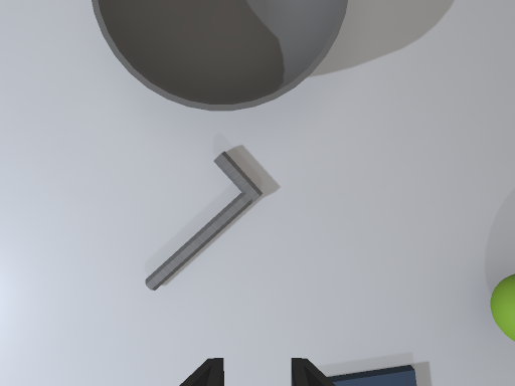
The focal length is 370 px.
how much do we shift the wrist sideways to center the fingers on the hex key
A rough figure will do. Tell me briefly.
Approximately 3 cm to the left.
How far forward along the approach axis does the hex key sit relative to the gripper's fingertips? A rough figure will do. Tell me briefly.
Roughly 11 cm ahead of the tips.
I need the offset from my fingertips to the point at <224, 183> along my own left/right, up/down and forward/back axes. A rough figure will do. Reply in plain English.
Roughly 2 cm to the left, 5 cm up and 12 cm forward.
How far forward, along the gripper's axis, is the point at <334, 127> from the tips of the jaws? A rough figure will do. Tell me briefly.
Roughly 12 cm.
